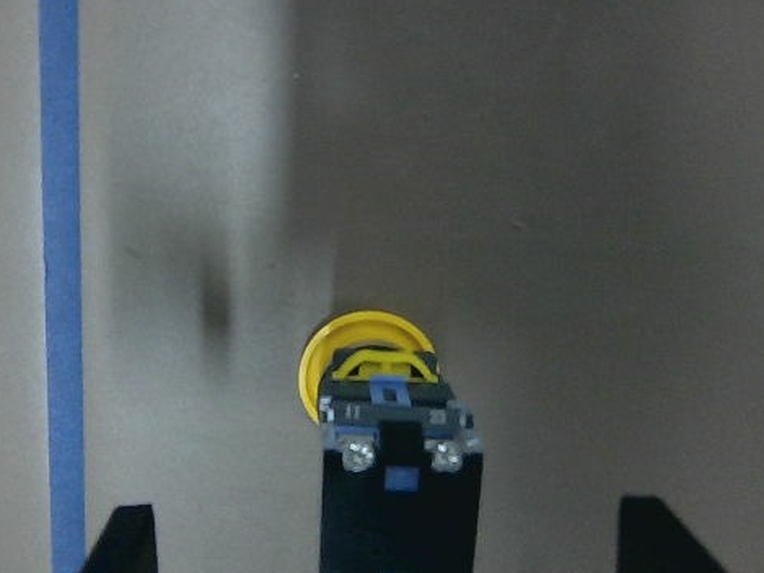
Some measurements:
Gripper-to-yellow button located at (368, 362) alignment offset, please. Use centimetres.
0.1 centimeters to the left, 2.7 centimeters up.
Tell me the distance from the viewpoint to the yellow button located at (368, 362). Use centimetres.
18.3 centimeters.
